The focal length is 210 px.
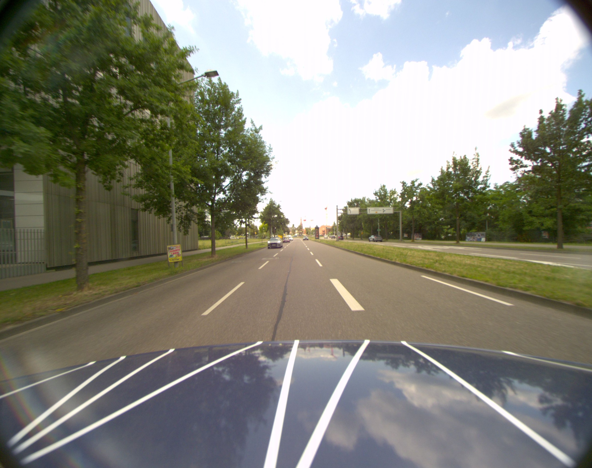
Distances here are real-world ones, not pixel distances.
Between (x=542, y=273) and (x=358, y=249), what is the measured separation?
977 centimetres

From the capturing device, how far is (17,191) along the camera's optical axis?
35.4 feet

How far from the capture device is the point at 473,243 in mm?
23370

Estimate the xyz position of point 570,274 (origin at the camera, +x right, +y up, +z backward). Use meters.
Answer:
(7.66, -1.08, -5.82)

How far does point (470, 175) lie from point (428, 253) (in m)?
17.6

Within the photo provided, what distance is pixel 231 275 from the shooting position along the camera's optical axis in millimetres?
9271

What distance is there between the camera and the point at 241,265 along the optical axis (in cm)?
1254

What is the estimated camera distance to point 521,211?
28.3 m

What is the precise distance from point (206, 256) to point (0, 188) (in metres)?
11.6

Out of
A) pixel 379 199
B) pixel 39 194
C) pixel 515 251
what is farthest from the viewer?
pixel 379 199

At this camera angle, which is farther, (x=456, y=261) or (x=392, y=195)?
(x=392, y=195)

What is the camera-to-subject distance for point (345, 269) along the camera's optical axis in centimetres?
906

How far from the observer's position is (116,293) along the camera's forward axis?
6243mm

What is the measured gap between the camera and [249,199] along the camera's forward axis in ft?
54.5

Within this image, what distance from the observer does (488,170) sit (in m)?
21.9

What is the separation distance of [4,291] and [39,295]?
2333 mm

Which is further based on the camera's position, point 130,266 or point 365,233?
point 365,233

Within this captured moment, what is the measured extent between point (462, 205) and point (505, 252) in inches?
506

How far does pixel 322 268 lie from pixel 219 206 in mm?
12373

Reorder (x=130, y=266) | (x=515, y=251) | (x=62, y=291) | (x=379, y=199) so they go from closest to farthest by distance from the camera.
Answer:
1. (x=62, y=291)
2. (x=130, y=266)
3. (x=515, y=251)
4. (x=379, y=199)

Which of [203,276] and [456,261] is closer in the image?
[456,261]

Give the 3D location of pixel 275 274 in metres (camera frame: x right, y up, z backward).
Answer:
(-0.96, -1.68, -9.19)

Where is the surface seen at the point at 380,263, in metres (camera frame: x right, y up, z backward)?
(4.09, -1.34, -10.15)
